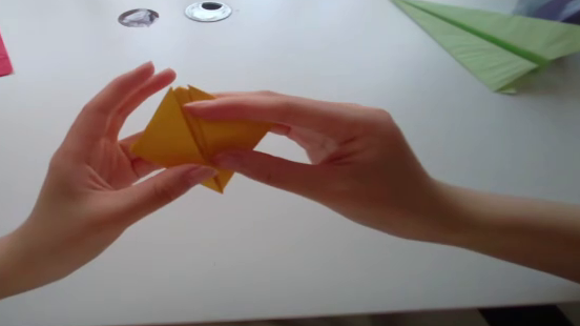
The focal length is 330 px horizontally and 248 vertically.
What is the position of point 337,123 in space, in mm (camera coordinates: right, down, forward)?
(19, -22, 158)

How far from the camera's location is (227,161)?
0.528 feet

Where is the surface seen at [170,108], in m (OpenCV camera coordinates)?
(-0.051, -0.031, 0.147)

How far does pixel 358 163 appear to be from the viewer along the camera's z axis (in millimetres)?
165

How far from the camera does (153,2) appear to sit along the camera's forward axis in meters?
0.86

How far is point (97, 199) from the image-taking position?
13.8 centimetres

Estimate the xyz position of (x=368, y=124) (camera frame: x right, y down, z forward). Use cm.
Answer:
(3.0, -2.2, 16.0)

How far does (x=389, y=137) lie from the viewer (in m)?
0.16

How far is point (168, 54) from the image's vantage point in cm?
106.6

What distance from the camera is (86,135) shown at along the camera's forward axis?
140 millimetres

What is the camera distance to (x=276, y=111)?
0.15 meters

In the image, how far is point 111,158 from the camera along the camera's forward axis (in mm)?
168
